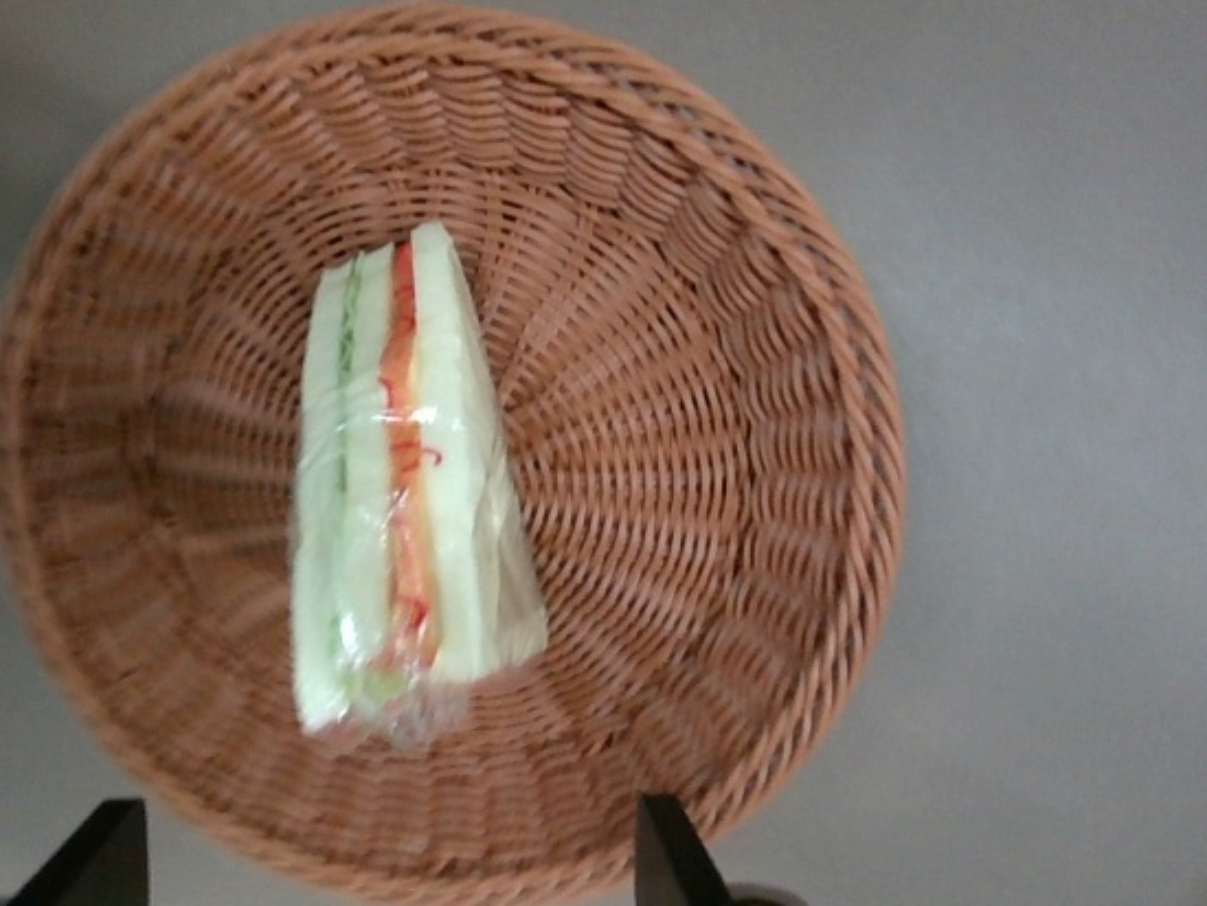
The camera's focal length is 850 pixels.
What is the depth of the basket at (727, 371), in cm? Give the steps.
Actual span ≈ 29.1 cm
Edge pixels: (42, 653), (848, 259)
Apparent span = √((848 - 42)² + (653 - 259)²) = 897 px
Depth = focal length × actual span / apparent span = 850 × 29.1 / 897 = 27.6 cm
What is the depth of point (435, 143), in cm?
27.9
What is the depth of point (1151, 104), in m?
0.275
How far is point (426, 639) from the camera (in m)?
0.204
